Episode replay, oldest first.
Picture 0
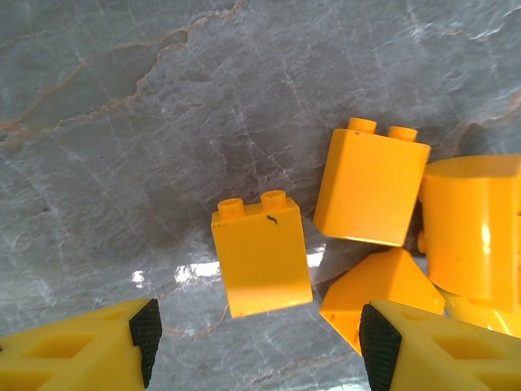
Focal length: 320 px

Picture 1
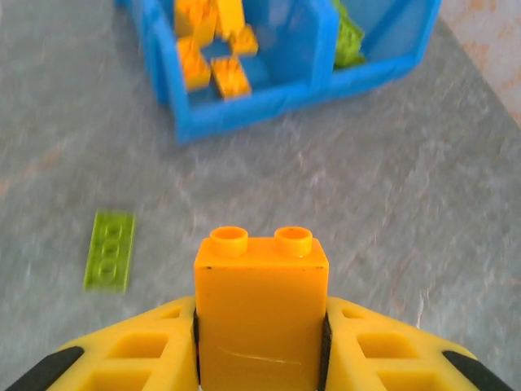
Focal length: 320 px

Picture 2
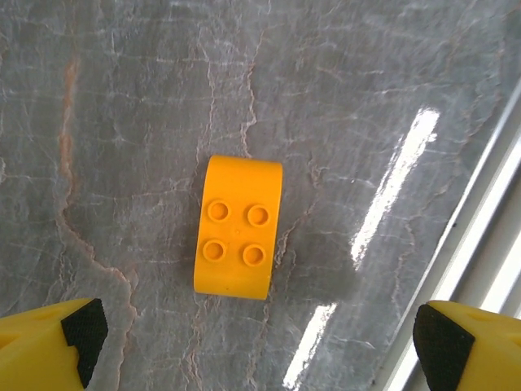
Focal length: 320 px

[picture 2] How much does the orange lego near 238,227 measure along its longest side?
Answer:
approximately 0.059 meters
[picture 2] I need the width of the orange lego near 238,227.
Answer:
approximately 0.032 meters
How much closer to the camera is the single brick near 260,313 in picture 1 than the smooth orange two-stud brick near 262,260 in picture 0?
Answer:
0.040 meters
